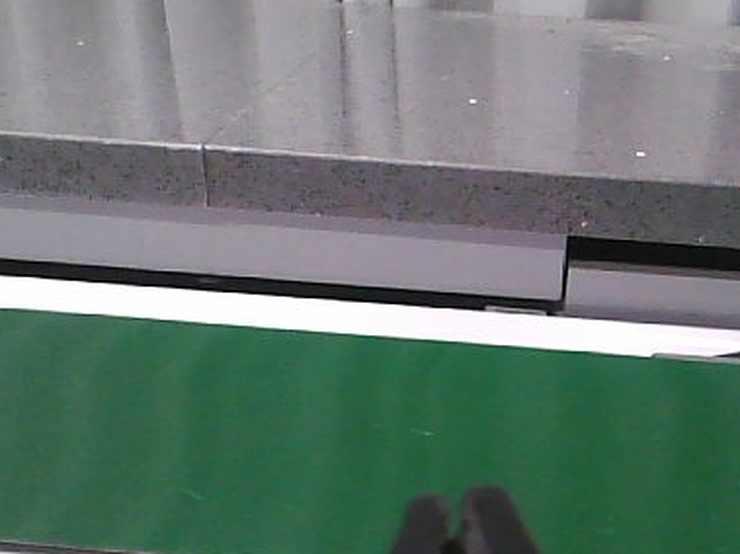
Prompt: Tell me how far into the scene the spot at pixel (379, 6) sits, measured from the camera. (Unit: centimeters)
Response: 107.9 centimeters

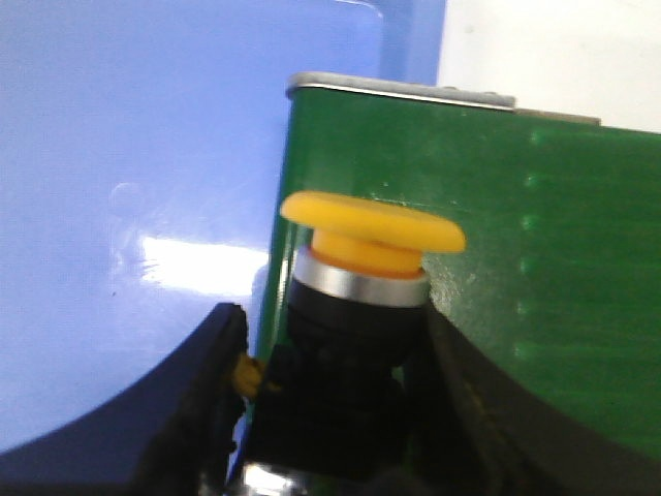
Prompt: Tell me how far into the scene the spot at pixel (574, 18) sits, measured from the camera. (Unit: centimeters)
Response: 25.6 centimeters

